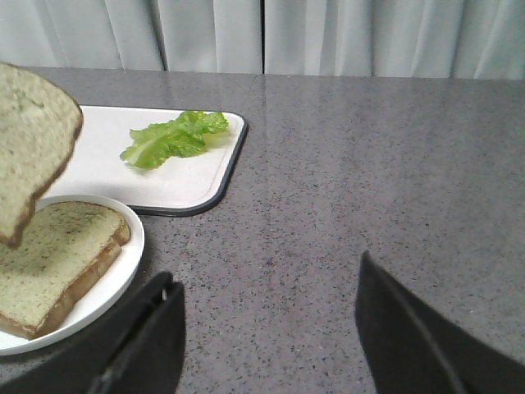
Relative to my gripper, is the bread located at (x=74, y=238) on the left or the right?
left

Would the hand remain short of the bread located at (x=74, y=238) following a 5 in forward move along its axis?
yes

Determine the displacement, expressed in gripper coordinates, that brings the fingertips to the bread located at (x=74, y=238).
7.0 in left, 4.2 in down, 9.3 in forward

